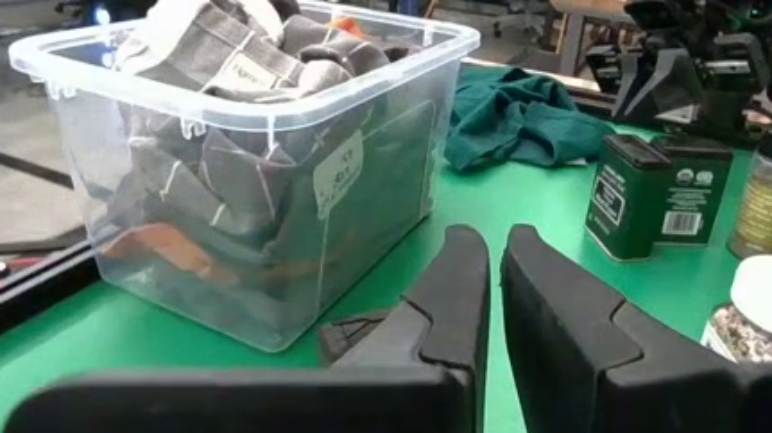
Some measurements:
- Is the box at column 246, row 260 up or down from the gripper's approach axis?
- down
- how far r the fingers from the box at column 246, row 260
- 22.2 centimeters
